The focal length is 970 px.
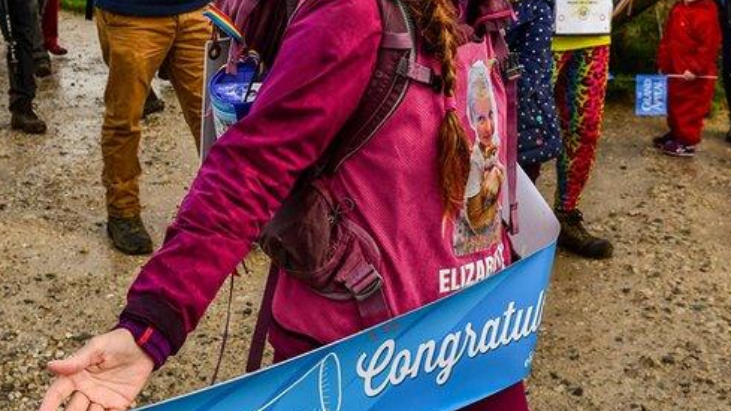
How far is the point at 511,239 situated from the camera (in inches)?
92.6

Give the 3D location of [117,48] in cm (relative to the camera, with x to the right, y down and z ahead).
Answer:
(-122, -77, 469)

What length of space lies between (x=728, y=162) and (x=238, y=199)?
6.06 metres

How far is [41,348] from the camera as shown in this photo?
4.12 metres

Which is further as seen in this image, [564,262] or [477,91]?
[564,262]

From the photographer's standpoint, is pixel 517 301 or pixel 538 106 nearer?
pixel 517 301

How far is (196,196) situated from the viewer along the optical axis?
1.67m

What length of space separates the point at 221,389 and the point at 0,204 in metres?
4.50

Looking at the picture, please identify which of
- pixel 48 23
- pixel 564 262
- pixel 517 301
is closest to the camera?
pixel 517 301

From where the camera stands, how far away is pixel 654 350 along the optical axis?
429 cm

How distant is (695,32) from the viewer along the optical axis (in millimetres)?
7215

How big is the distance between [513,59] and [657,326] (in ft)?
8.73

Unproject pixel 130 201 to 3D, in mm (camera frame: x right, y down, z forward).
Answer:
(-1238, -26, 5103)

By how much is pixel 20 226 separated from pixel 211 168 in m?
4.04

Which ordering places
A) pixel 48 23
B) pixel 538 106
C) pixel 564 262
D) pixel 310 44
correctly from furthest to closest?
pixel 48 23 → pixel 564 262 → pixel 538 106 → pixel 310 44

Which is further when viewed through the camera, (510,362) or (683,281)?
(683,281)

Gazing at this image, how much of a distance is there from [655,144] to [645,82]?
0.67 metres

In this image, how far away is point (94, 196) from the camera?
588 cm

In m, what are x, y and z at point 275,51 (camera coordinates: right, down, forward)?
(-0.19, -0.33, 2.05)

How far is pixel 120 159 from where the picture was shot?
4919mm

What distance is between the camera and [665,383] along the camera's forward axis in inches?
159

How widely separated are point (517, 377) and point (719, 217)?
4.22 meters

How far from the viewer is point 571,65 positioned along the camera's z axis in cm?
502
